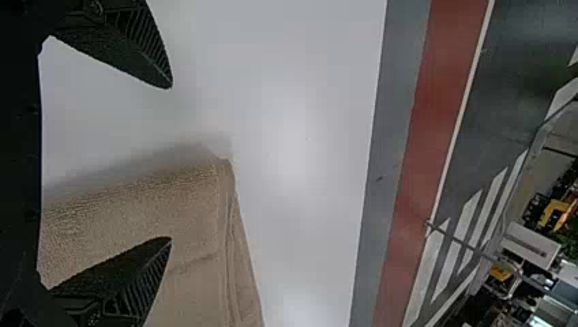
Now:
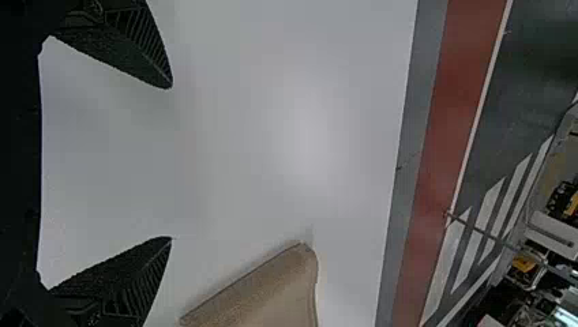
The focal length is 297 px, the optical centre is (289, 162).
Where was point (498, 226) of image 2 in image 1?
[476, 237]
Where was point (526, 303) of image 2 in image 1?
[503, 311]
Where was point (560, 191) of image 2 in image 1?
[535, 202]
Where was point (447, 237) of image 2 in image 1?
[428, 246]
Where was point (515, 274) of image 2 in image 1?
[493, 283]
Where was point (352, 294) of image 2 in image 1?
[324, 302]
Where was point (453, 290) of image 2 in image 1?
[433, 300]
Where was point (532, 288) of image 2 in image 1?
[508, 296]
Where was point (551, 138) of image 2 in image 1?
[526, 152]
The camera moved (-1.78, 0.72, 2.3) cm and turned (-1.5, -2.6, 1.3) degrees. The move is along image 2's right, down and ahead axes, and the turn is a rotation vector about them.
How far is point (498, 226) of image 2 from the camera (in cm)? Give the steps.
In image 1: (476, 237)
Lens distortion: small
Corrected for the turn = (476, 237) rotated by (1.5, 2.6, -1.3) degrees = (496, 226)
Disparity in x = 496 - 498 = -2 px, too small to triangulate
Estimated depth ≈ 514.3 cm
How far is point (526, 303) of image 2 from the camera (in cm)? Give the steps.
In image 1: (503, 311)
Lens distortion: small
Corrected for the turn = (503, 311) rotated by (1.5, 2.6, -1.3) degrees = (525, 301)
Disparity in y = 301 - 303 = -2 px, too small to triangulate
Estimated depth ≈ 680.0 cm
